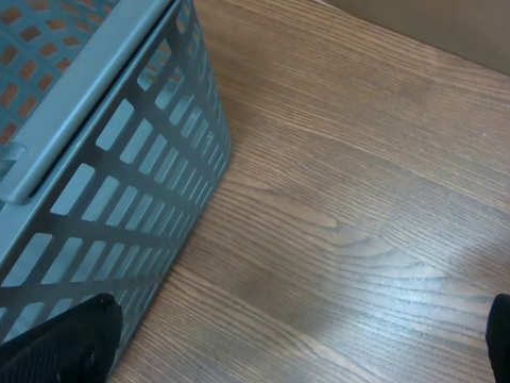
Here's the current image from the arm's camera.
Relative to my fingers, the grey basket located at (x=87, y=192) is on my left.
